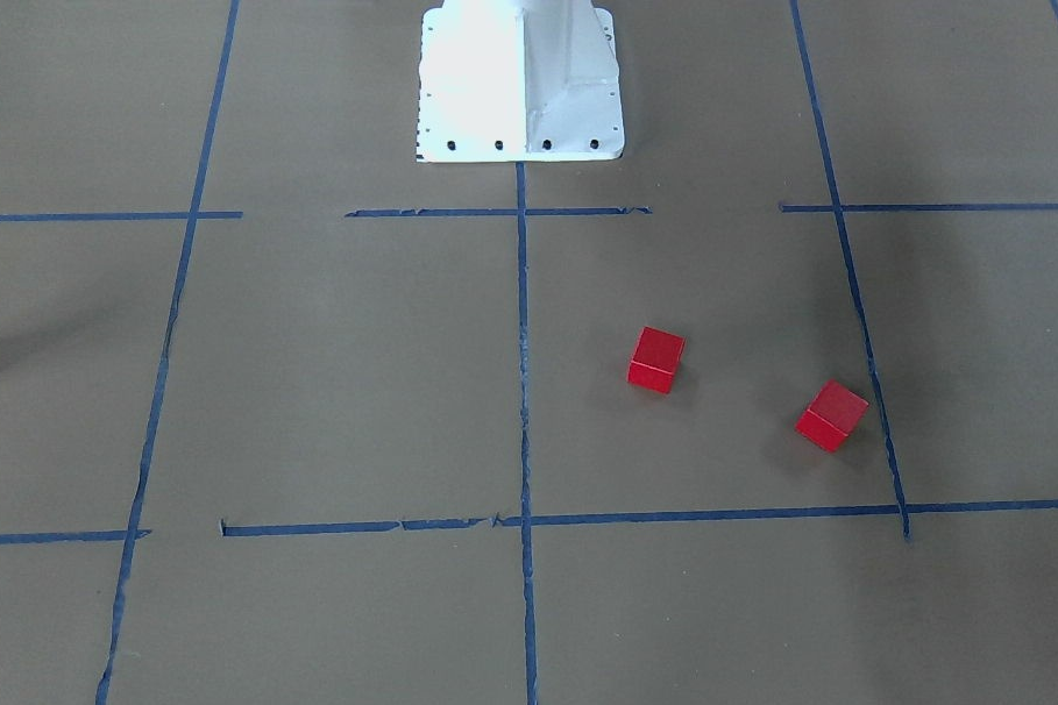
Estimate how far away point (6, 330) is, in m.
0.897
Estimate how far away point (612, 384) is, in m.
0.905
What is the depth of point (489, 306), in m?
0.940
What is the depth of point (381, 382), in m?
0.893
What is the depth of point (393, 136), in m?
1.037
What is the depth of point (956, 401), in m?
0.918
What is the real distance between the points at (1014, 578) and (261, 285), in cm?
89.0
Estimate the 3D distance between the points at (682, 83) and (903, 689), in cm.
81.4
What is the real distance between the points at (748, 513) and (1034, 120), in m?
0.724
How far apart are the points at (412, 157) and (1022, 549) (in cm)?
84.8
